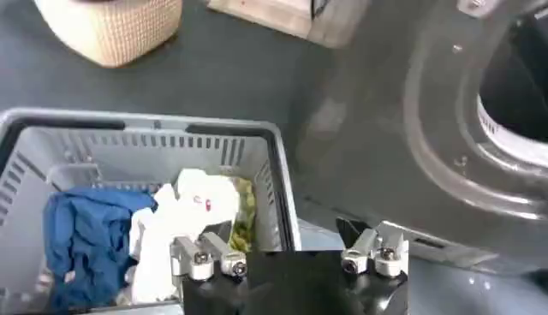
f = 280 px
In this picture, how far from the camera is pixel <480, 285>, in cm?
~70.1cm
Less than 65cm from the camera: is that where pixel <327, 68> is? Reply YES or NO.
YES
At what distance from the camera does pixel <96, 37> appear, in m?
~0.702m
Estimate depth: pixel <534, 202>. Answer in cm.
~44.8cm
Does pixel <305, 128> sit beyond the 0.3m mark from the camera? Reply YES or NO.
YES
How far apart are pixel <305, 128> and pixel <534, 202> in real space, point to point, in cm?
~38.4cm
